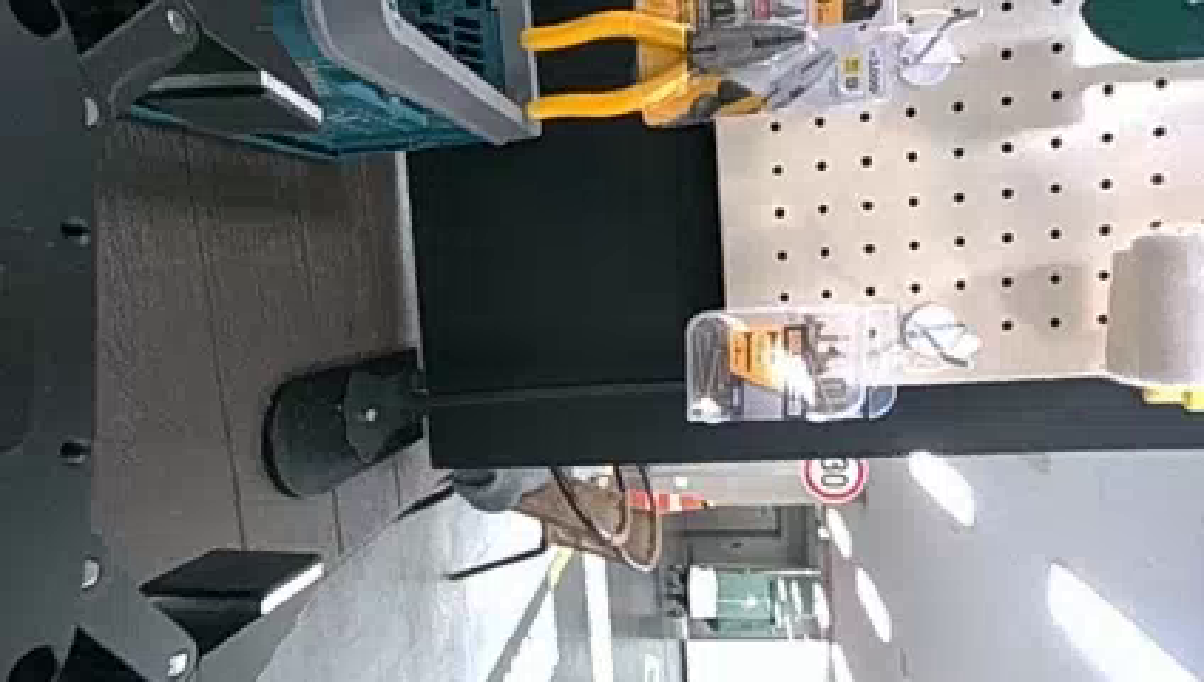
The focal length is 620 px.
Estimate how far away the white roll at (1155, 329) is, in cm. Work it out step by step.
Real span ~ 7.5 cm
Edges: (1155, 237), (1155, 385)
Span in the image = 385 - 237 = 148 px
Depth = focal length * real span / span in the image = 620 * 7.5 / 148 = 31.4 cm
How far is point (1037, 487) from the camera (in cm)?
368.9
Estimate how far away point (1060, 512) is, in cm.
350.9
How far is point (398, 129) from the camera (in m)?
0.366
